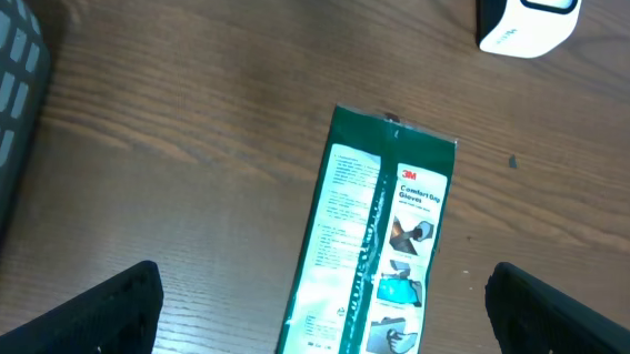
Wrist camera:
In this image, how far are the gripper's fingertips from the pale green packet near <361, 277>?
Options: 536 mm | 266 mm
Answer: 266 mm
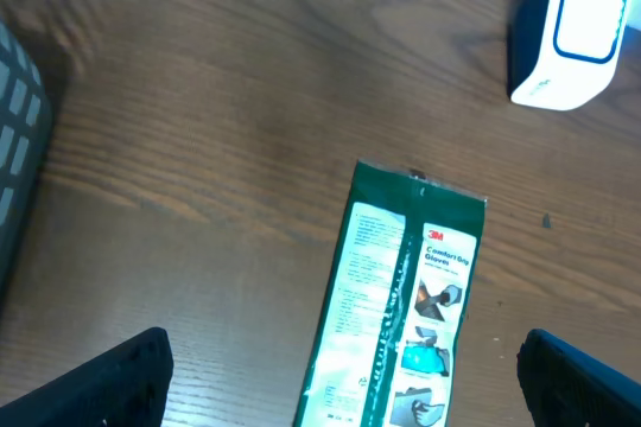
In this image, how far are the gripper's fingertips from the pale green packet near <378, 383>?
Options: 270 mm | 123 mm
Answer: 270 mm
